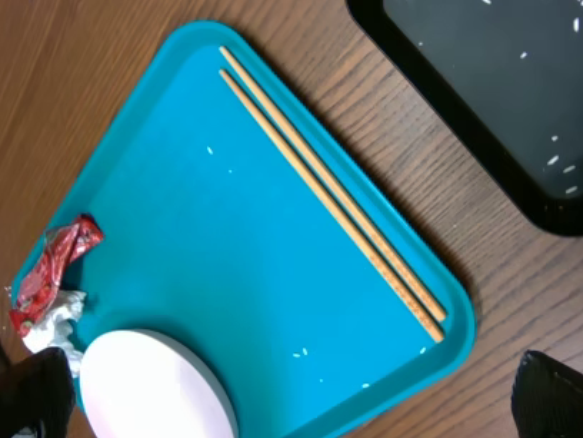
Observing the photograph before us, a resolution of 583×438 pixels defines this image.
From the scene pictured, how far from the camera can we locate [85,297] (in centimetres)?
46.4

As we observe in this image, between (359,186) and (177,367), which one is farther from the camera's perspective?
(177,367)

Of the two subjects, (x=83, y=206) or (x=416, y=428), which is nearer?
(x=416, y=428)

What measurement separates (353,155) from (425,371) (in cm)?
15.8

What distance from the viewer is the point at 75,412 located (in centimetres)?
53.9

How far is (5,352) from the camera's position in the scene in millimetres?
568

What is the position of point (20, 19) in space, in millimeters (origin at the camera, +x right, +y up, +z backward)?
(-248, 182, -414)

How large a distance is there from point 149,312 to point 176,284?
0.051 metres

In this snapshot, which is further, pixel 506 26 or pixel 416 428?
pixel 416 428

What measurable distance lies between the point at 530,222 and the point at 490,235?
0.94 inches

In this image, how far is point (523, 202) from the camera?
0.865 ft

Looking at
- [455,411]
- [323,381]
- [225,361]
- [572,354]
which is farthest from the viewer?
[225,361]

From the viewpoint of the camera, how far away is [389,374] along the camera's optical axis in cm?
34.4

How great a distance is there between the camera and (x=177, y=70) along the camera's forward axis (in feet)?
1.146

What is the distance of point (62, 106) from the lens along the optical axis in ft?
1.380

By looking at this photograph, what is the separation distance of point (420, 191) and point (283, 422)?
23.6 centimetres

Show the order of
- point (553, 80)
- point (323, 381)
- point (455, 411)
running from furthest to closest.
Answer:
point (323, 381)
point (455, 411)
point (553, 80)

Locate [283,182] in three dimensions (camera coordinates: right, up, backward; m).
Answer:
(-0.006, 0.027, -0.339)

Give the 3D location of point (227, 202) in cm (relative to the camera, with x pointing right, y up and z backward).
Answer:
(-5.0, 1.3, -36.5)

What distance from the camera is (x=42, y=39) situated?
40.9 cm

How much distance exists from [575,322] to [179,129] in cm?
30.5

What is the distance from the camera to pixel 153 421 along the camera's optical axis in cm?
47.1
